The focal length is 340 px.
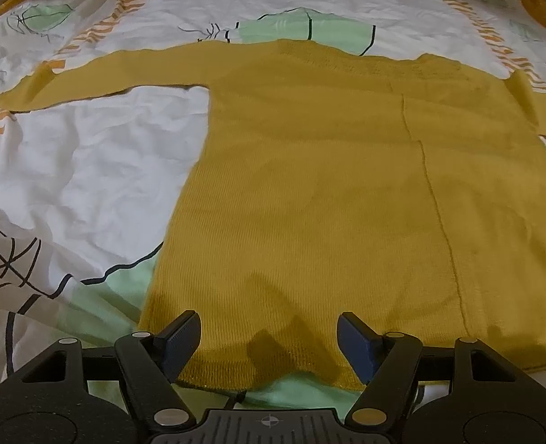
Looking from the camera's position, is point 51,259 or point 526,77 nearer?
point 51,259

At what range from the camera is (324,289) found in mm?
211

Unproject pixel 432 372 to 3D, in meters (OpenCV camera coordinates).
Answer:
(0.048, 0.044, 0.084)

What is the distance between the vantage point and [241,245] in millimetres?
232

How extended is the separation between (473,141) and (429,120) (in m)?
0.054

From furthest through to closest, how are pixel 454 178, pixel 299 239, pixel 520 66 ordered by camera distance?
pixel 520 66 → pixel 454 178 → pixel 299 239

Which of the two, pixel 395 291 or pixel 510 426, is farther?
pixel 395 291

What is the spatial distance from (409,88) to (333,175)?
0.663ft

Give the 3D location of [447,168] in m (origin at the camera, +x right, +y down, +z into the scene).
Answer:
(0.160, -0.051, 0.276)

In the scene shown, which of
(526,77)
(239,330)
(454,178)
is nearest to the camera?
(239,330)

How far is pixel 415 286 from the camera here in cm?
20.8

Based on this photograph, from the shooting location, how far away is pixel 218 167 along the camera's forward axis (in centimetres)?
28.1

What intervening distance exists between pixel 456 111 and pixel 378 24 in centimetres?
29.5

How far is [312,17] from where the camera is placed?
547mm

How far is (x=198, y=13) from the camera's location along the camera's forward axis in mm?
570

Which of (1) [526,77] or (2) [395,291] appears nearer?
(2) [395,291]

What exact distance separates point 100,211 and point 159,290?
102 millimetres

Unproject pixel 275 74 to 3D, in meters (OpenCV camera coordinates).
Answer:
(0.003, -0.181, 0.385)

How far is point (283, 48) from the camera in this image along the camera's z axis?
0.445m

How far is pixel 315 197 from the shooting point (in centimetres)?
25.9

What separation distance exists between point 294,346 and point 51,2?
0.958m

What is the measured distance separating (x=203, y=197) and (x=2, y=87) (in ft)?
1.672

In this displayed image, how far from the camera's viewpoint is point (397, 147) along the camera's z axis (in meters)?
0.293
